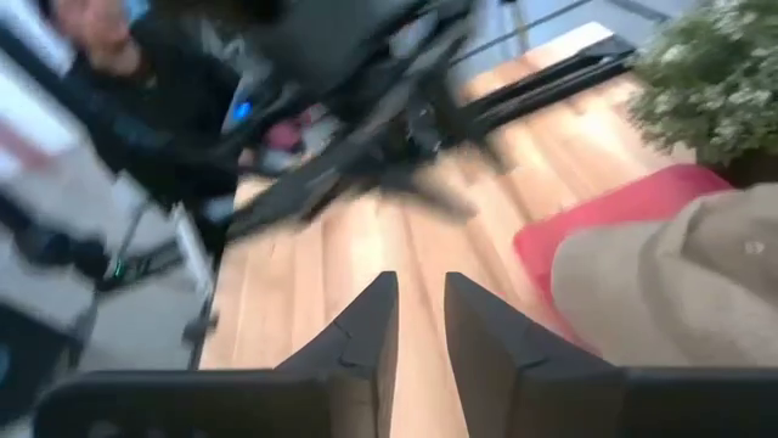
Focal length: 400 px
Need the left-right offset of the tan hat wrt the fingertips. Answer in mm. right 180
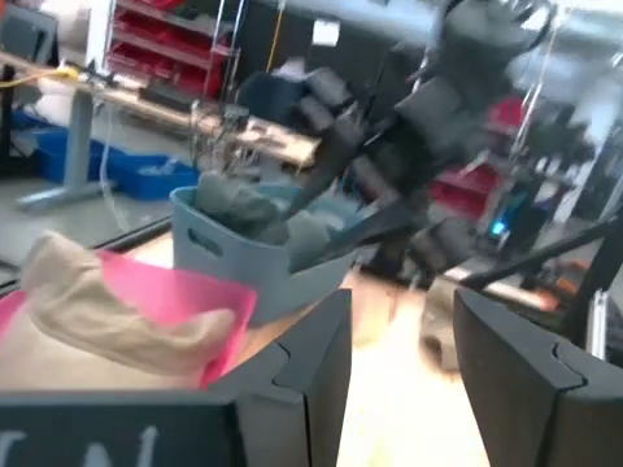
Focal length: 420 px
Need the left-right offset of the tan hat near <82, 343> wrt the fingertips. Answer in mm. left 197
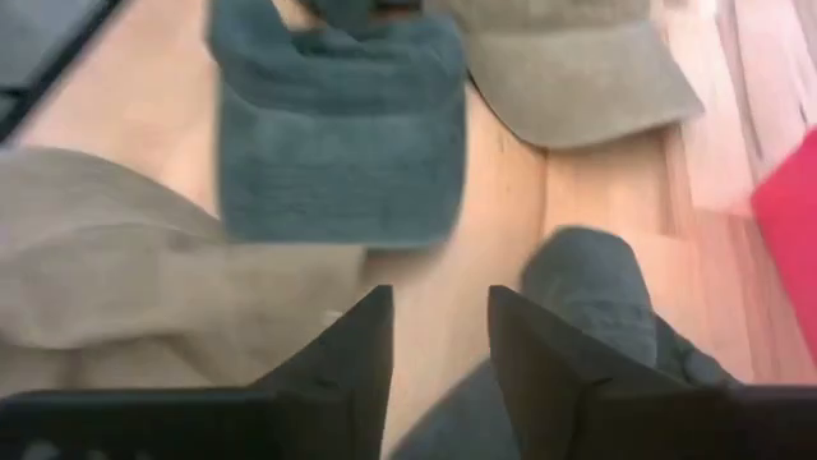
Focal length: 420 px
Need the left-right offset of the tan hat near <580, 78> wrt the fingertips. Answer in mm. right 97
